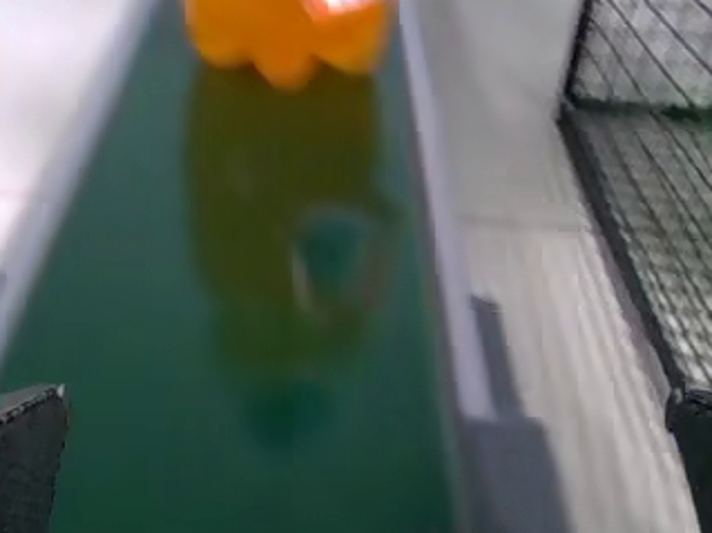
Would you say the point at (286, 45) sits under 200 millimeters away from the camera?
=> No.
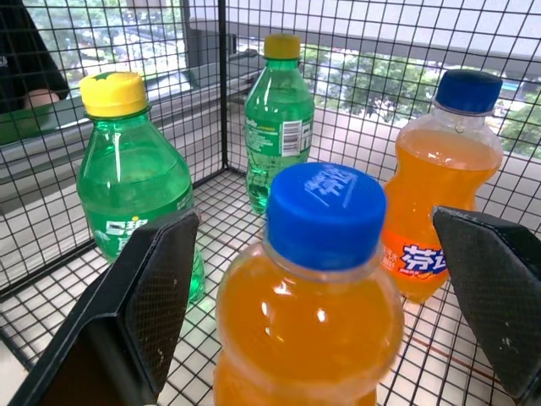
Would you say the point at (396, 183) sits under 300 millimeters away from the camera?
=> Yes.
